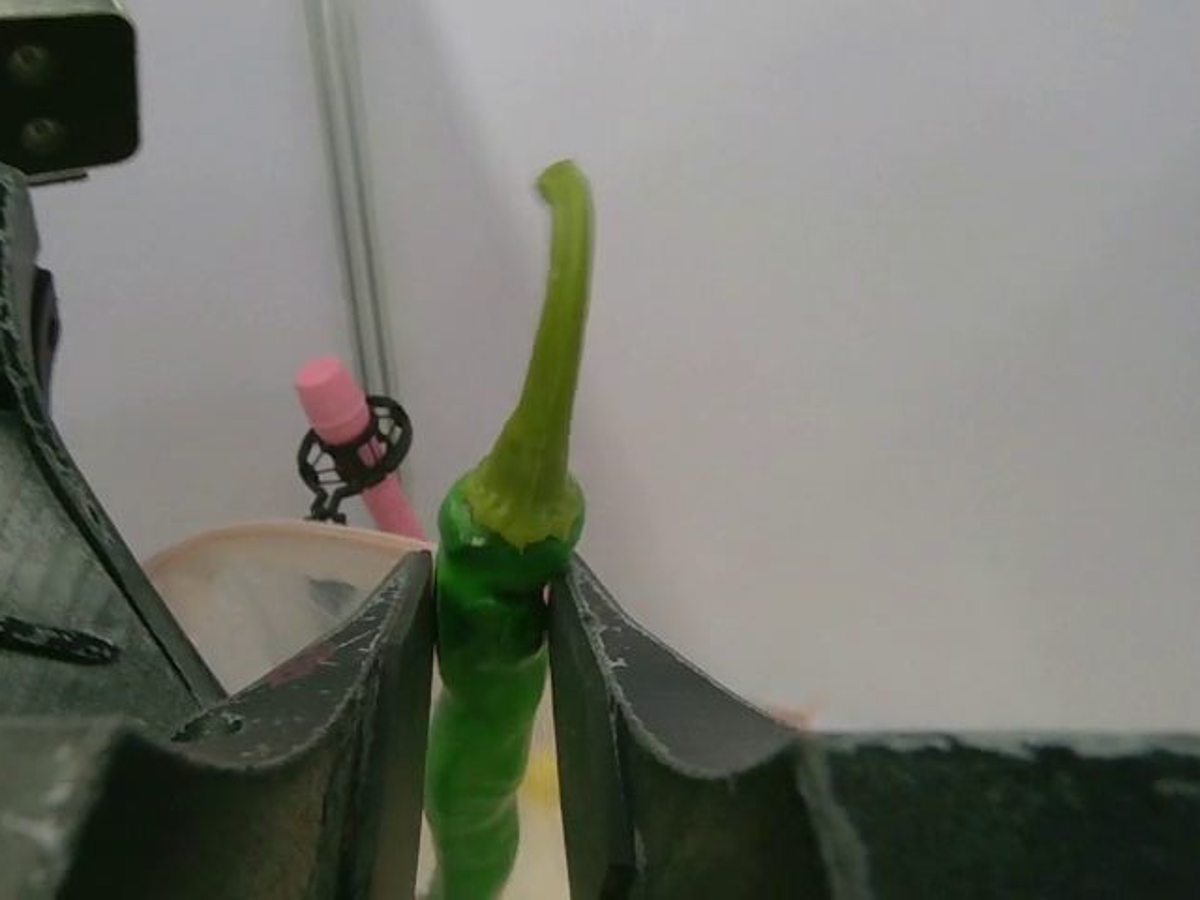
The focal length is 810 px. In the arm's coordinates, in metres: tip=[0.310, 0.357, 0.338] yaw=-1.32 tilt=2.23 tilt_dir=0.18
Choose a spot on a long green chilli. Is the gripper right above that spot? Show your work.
Long green chilli: at (512, 505)
Going straight down, the gripper lands at: (516, 805)
Gap right in the image ≈ 0.004 m
Gap up in the image ≈ -0.023 m (as if seen from straight overhead; perspective puts the point's pixel above the landing spot)
Image right, in the arm's axes = (cos(yaw), sin(yaw)) = (cos(-1.32), sin(-1.32)) = (0.248, -0.969)
Image up, in the arm's axes = (-sin(yaw), cos(yaw)) = (0.969, 0.248)
Move = gap right * image right + gap up * image up = 0.004 * (0.248, -0.969) + (-0.023) * (0.969, 0.248) = (-0.021, -0.010) m
Target = tip + move = (0.310, 0.357) + (-0.021, -0.010) = (0.289, 0.347) m
Length of the move = sqrt((-0.021)^2 + (-0.010)^2) = 0.023 m
Lined up (within 0.02 m)? 0.023 >= 0.02, so no
